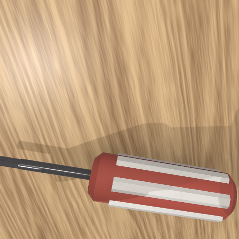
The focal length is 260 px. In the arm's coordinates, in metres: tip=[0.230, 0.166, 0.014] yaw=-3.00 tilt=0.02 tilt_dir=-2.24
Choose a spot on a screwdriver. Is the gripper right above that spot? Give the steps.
Screwdriver: pixel (148, 184)
Where the gripper would land: (126, 201)
Error right in the image: about 0.010 m
Error up in the image: about 0.008 m
Image right, in the arm's axes = (cos(yaw), sin(yaw)) = (cos(-3.00), sin(-3.00)) = (-0.990, -0.141)
Image up, in the arm's axes = (-sin(yaw), cos(yaw)) = (0.141, -0.990)
Move = error right * image right + error up * image up = 0.010 * (-0.990, -0.141) + 0.008 * (0.141, -0.990) = (-0.009, -0.009) m
Goal = tip + move = (0.230, 0.166) + (-0.009, -0.009) = (0.221, 0.157) m
Distance to move = sqrt((-0.009)^2 + (-0.009)^2) = 0.013 m
Lined up (within 0.02 m)? 0.013 < 0.02, so yes
